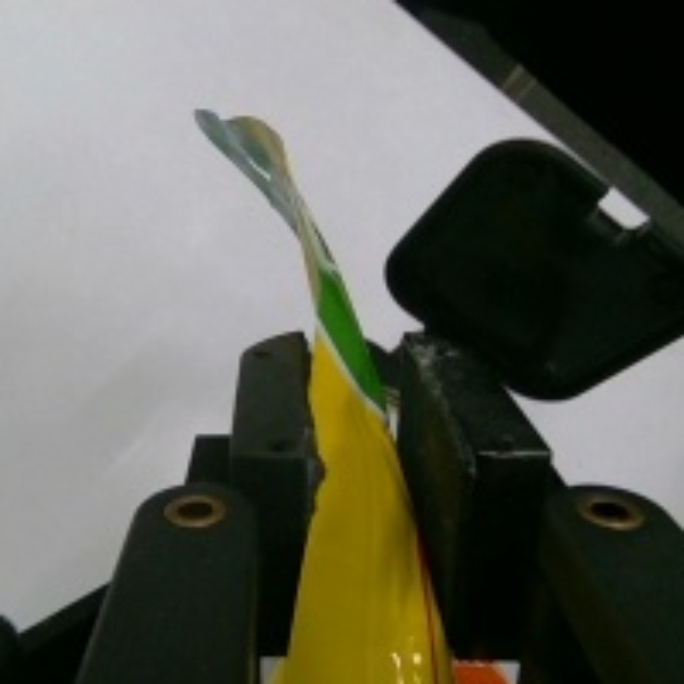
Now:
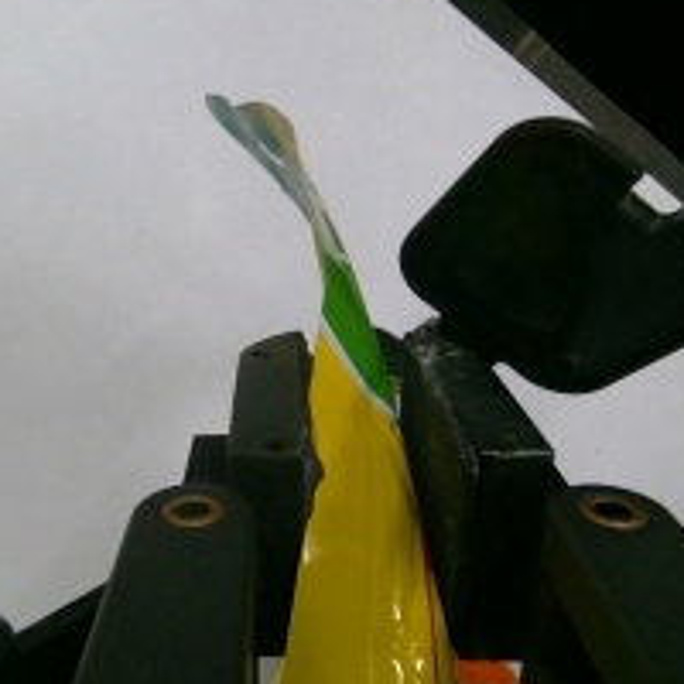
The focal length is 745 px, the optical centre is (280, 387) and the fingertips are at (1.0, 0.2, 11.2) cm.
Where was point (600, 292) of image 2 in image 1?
[573, 302]
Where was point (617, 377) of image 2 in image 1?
[592, 384]
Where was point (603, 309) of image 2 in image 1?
[576, 318]
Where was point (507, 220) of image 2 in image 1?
[484, 234]
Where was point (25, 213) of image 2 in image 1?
[26, 232]
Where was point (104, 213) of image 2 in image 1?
[102, 233]
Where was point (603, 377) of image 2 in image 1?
[579, 385]
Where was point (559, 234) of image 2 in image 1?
[532, 247]
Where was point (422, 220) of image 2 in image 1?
[406, 235]
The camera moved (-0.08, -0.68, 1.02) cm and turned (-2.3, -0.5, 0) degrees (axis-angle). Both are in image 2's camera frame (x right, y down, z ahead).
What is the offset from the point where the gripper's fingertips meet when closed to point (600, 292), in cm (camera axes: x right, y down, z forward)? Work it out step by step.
In image 1: (573, 302)
Lens distortion: small
Without the rotation = (573, 302) rotated by (2.3, 0.5, 0) degrees = (582, 271)
Parallax in y = 271 − 292 = -21 px
Pixels from centre = 271 − 387 = -116 px
Depth = (focal length × move down − pixels from centre × move ahead) / parallax = (745 × (-0.68) − (-116) × 1.02) / (-21) = (-506.6 − (-118.32)) / (-21) = -388.28 / (-21) = 18.5 cm
Right of the camera = (x − centre x) × depth / focal length = (600 − 280) × 18.5 / 745 = 7.9 cm
Down from the camera = (y − centre y) × depth / focal length = (292 − 387) × 18.5 / 745 = -2.4 cm
From the fingertips = (right, down, depth) − fingertips = (7.9, -2.4, 18.5) − (1.0, 0.2, 11.2) = (6.9, -2.6, 7.3) cm
Is that point where the fingertips would close? no
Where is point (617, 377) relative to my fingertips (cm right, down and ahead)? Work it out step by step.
In image 1: (592, 384)
Lens distortion: small
Without the rotation = (592, 384) rotated by (2.3, 0.5, 0) degrees = (600, 354)
Parallax in y = 354 − 377 = -23 px
Pixels from centre = 354 − 387 = -33 px
Depth = (focal length × move down − pixels from centre × move ahead) / parallax = (745 × (-0.68) − (-33) × 1.02) / (-23) = (-506.6 − (-33.66)) / (-23) = -472.94 / (-23) = 20.6 cm
Right of the camera = (x − centre x) × depth / focal length = (617 − 280) × 20.6 / 745 = 9.3 cm
Down from the camera = (y − centre y) × depth / focal length = (377 − 387) × 20.6 / 745 = -0.3 cm
From the fingertips = (right, down, depth) − fingertips = (9.3, -0.3, 20.6) − (1.0, 0.2, 11.2) = (8.3, -0.5, 9.4) cm
Is that point where the fingertips would close? no
